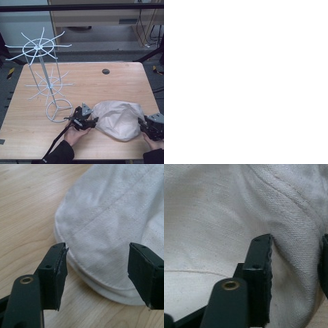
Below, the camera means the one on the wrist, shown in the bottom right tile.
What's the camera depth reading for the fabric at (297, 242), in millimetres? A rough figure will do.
91
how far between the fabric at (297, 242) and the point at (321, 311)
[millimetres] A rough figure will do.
96
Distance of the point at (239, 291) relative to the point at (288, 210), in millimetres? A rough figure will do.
42
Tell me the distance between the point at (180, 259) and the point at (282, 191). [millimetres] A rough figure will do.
123
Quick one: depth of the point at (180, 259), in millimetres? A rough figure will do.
184
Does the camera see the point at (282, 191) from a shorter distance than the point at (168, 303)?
Yes.
